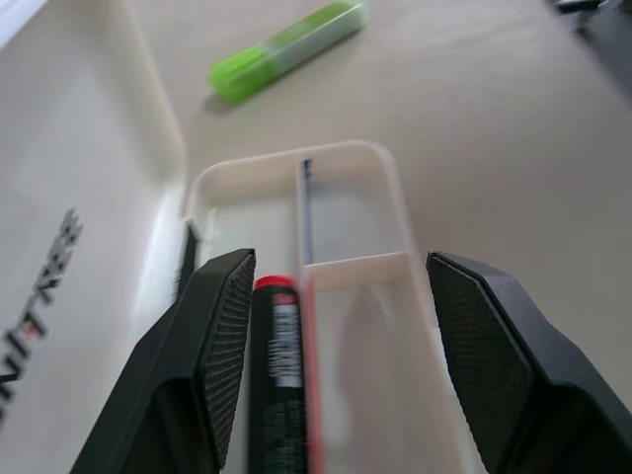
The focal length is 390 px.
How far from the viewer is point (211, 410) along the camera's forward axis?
0.064m

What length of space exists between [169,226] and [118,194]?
3.1 cm

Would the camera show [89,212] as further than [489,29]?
No

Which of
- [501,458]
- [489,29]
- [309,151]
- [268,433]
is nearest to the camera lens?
[501,458]

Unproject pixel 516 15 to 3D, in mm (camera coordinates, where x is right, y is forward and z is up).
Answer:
(129, 245, 144)

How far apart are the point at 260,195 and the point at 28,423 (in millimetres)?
119

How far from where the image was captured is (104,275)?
11.5cm

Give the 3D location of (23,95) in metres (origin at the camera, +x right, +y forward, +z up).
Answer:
(-0.063, 0.083, 0.031)

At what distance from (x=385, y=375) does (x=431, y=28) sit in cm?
23.1

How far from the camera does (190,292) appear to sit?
0.252 feet

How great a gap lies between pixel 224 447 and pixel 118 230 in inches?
3.19

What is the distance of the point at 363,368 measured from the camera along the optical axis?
0.412 ft

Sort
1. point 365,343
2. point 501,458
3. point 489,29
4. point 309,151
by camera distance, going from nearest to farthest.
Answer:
point 501,458, point 365,343, point 309,151, point 489,29

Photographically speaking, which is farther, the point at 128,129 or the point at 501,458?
the point at 128,129

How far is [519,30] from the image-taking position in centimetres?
23.5

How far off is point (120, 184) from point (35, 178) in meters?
0.041

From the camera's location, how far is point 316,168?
0.178m

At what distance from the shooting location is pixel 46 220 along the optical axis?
0.091 metres

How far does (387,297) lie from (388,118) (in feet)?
0.356

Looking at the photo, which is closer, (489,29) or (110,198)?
(110,198)

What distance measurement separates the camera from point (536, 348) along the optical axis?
2.40 inches

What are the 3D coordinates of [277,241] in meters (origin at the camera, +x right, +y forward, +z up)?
(-0.015, 0.163, -0.001)

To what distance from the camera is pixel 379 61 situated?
0.787 feet
